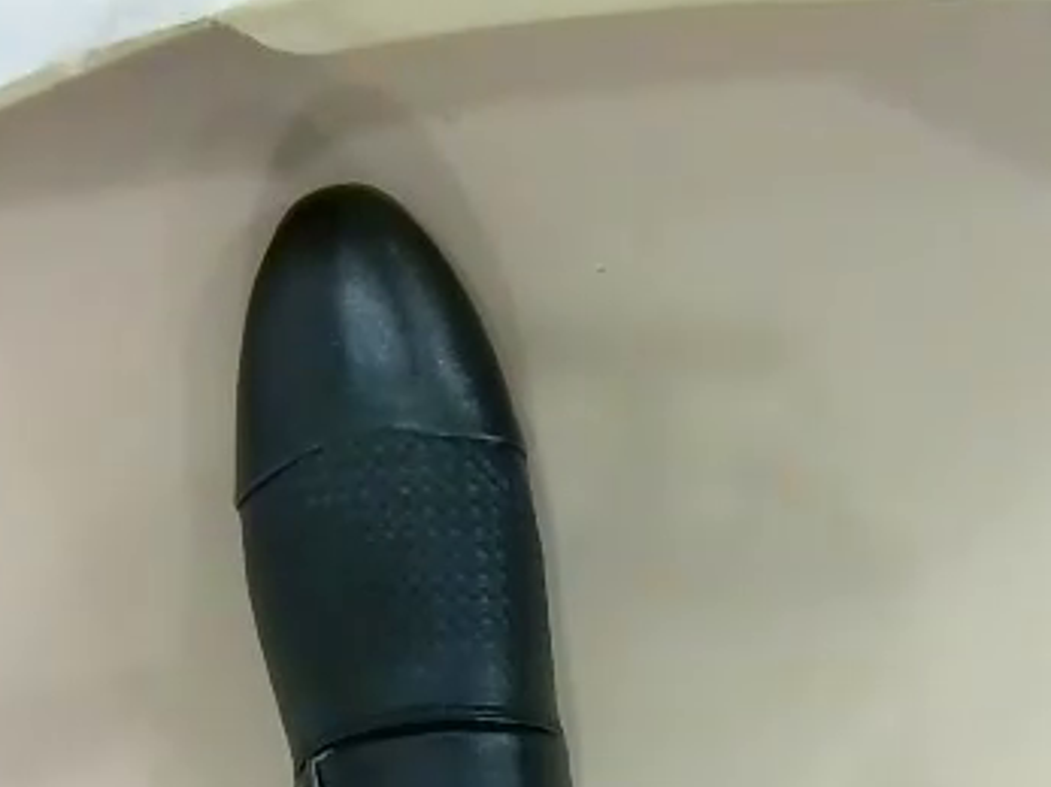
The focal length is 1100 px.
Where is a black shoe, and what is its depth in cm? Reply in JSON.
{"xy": [380, 446], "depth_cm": 27.5}
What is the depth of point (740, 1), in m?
0.283
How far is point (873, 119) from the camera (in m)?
0.297
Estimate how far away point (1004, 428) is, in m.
0.334
